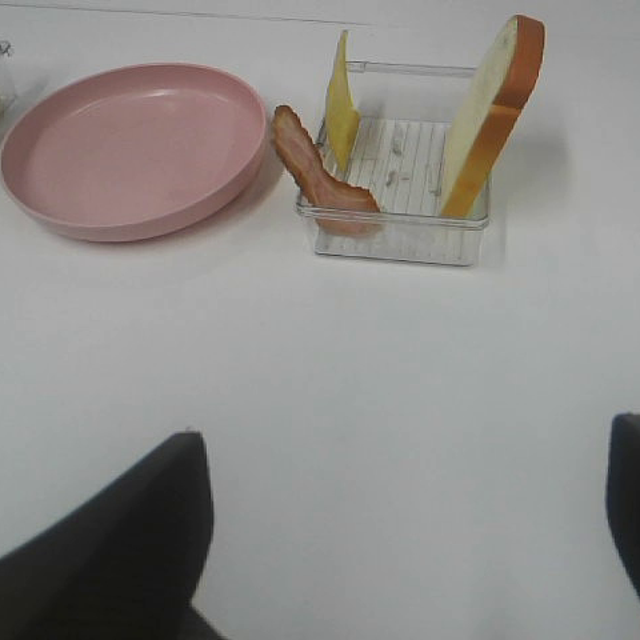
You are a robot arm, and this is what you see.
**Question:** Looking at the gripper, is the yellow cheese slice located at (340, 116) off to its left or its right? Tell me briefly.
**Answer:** Left, that's it.

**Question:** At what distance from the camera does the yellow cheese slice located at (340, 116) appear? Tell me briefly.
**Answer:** It's 0.532 m away.

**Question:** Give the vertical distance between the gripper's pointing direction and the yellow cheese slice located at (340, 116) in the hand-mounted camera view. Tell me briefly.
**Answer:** You need 0.015 m up.

